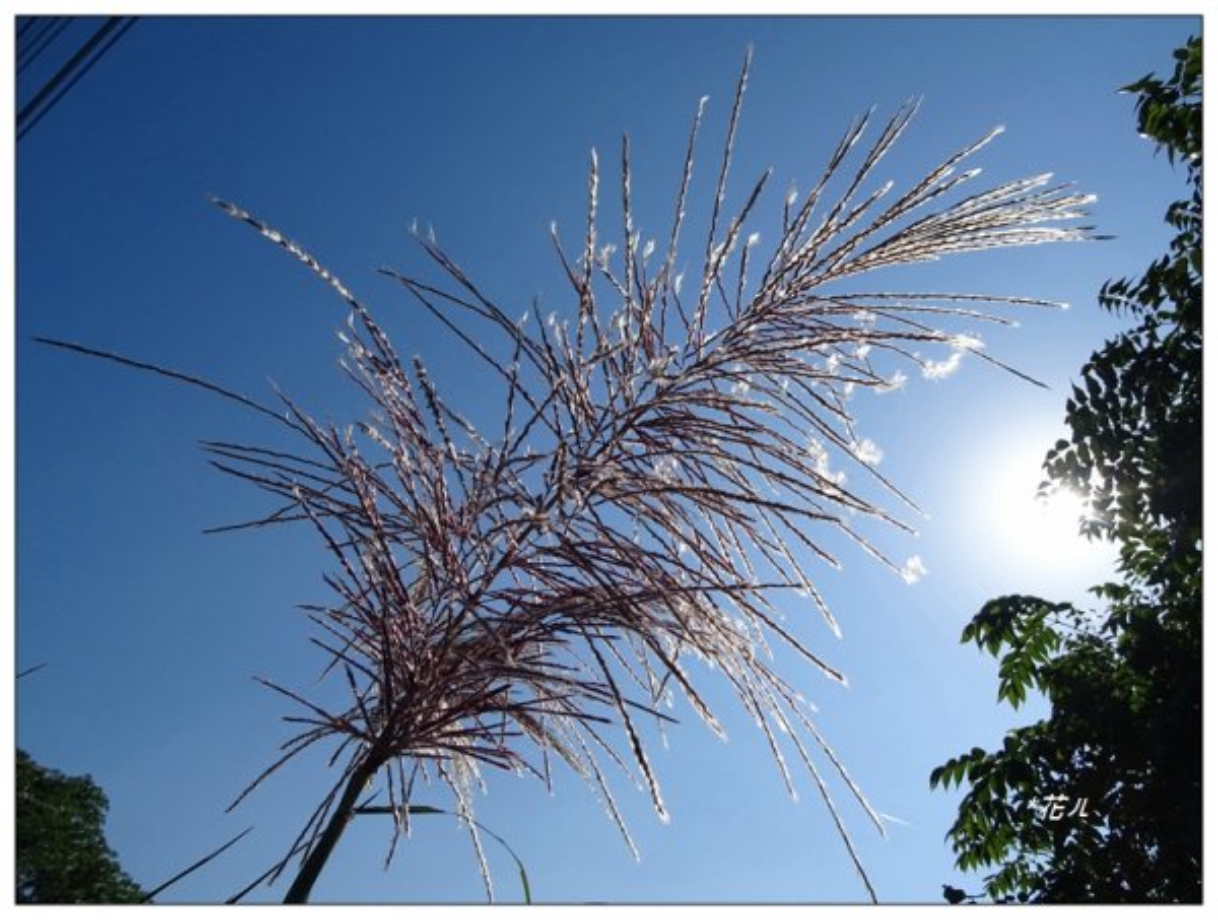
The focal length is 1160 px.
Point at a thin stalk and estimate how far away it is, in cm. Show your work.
Location: (331, 831)
Opposite edges: (293, 902), (372, 758)
Span in the image = sqrt((372 - 293)^2 + (902 - 758)^2) = 164 px
True span: about 6.0 cm
Distance from the camera = focal length * true span / span in the image = 1160 * 6.0 / 164 = 42.4 cm
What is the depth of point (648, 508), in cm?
53.0
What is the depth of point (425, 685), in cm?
46.2
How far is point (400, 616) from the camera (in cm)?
48.1
